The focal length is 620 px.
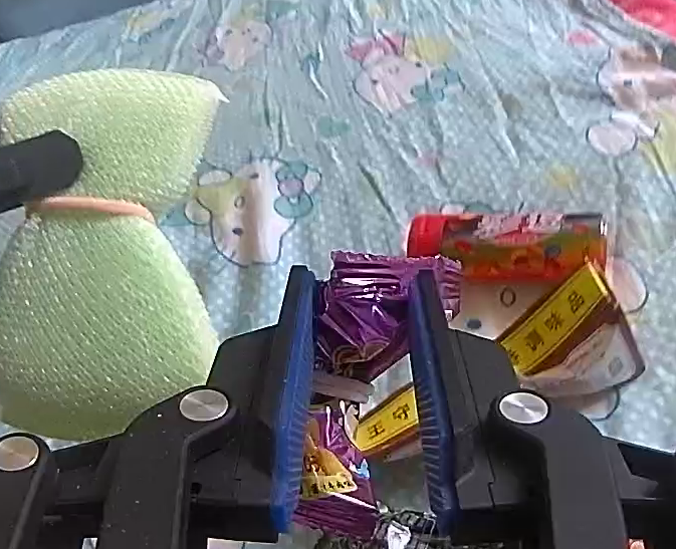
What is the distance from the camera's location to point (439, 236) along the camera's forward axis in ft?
0.92

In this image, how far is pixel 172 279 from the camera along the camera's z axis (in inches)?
7.54

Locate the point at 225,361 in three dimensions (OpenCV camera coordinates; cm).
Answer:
(-1.8, 1.4, 9.7)

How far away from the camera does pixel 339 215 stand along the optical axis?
34.5 cm

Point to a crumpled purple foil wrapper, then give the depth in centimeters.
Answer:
[368,311], 13.1 centimeters

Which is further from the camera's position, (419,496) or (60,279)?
(419,496)

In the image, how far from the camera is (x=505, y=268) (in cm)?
26.8

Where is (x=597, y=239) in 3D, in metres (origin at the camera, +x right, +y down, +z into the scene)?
(0.112, -0.012, 0.251)

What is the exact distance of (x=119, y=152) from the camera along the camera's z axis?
0.19 metres

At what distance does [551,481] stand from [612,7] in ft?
1.41

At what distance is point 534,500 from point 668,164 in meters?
0.28

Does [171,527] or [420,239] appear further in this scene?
[420,239]

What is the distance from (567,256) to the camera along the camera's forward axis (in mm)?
256

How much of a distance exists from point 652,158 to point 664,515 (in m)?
0.27

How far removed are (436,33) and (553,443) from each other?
1.406ft

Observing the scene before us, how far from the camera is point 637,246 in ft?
0.88

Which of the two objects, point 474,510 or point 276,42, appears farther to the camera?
point 276,42

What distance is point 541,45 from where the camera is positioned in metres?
0.39
